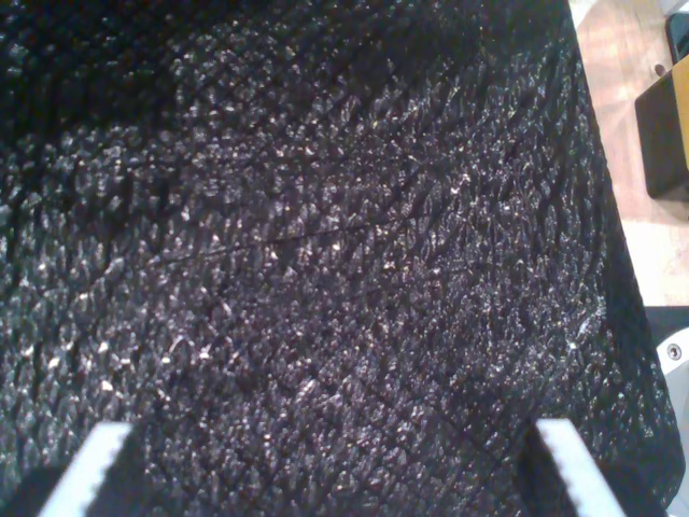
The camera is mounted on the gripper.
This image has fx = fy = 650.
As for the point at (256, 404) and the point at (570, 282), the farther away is the point at (570, 282).
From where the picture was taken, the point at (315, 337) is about twenty-three centimetres away.
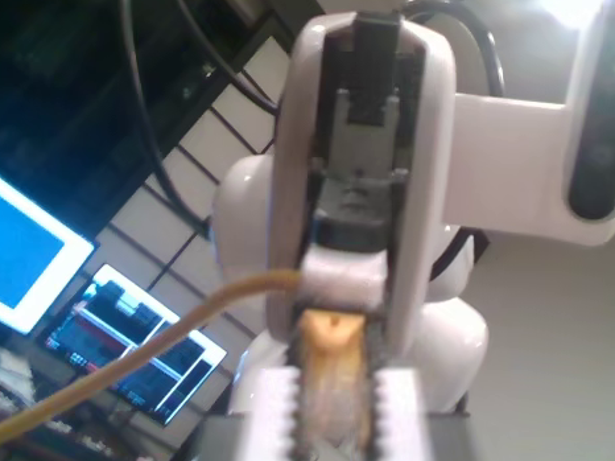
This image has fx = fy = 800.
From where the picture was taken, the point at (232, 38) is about three hundred centimetres away.
